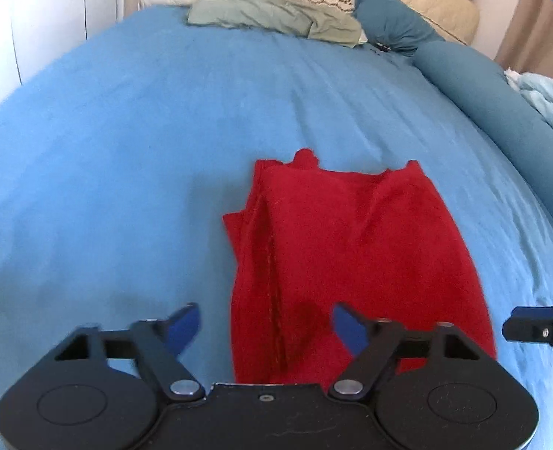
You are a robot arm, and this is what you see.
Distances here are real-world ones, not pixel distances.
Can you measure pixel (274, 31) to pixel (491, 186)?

77.6 cm

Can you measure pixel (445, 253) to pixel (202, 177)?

23.3 cm

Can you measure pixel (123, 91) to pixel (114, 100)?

3.3 cm

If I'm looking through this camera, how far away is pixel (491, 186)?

37.9 cm

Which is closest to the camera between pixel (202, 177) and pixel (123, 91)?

Pixel (202, 177)

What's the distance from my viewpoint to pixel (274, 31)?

75.5 cm

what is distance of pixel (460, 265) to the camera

21.6 cm

